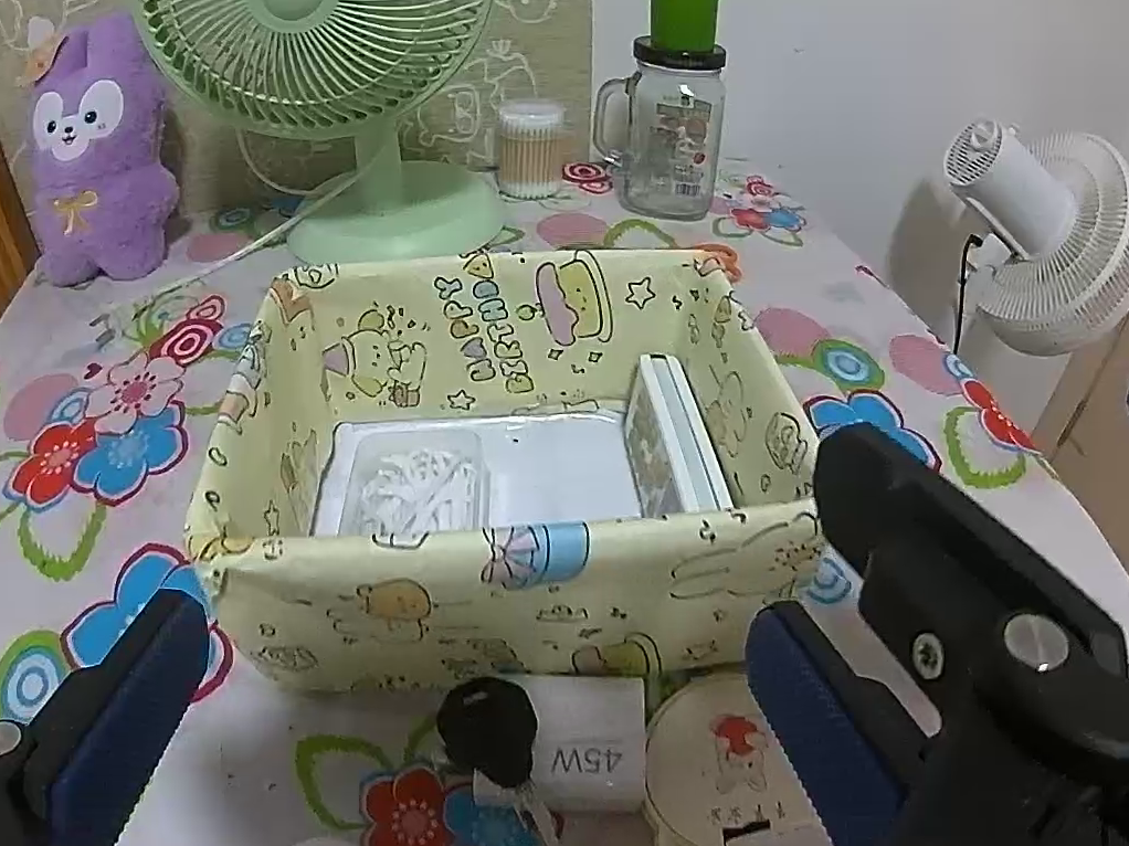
less depth (the white flat box at (555, 475) vs the purple plush at (96, 155))	the white flat box
the yellow cartoon-print fabric basket at (510, 596) camera depth	185 millimetres
the green desk fan at (317, 0) z-depth	307 millimetres
less depth (the black key fob at (488, 729) vs the cotton-swab jar at (533, 149))	the black key fob
farther from viewpoint the upright white case at (676, 436) vs the round cream tin at (709, 773)	the upright white case
